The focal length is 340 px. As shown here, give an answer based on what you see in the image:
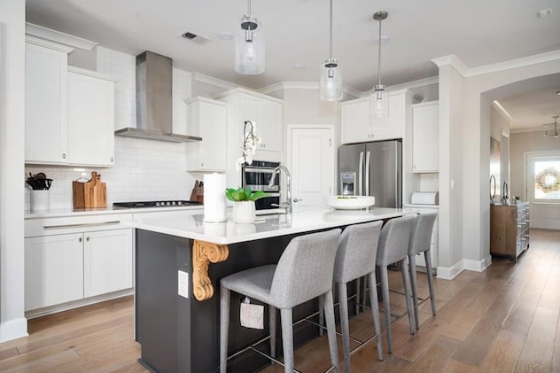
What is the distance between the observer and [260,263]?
2266 millimetres

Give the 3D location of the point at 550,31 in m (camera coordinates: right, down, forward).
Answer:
(2.77, -1.59, 3.51)

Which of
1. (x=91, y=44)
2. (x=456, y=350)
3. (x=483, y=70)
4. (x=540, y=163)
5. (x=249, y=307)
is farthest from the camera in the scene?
(x=540, y=163)

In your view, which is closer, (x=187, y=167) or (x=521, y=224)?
(x=187, y=167)

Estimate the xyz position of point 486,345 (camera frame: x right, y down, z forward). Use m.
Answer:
(1.50, 1.15, 2.48)

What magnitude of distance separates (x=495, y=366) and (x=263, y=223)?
175cm

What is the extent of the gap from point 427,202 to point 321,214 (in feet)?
8.14

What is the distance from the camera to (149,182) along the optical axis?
4363mm

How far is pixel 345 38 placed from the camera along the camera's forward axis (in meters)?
3.71

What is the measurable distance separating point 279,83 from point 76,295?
386cm

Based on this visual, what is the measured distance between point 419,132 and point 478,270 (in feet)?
6.63

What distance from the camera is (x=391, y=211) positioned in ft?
10.5

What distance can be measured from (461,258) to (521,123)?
555cm

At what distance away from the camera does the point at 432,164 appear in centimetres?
467

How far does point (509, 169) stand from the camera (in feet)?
30.6

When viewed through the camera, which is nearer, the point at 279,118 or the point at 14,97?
the point at 14,97

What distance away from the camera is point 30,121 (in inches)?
122

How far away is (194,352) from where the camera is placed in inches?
71.7

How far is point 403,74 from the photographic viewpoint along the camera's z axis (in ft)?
16.1

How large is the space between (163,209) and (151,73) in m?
1.66

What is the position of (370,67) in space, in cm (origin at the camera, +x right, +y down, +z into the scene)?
(123, -160, 463)

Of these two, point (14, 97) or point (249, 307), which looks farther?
point (14, 97)

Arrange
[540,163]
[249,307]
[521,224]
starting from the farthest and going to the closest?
[540,163]
[521,224]
[249,307]
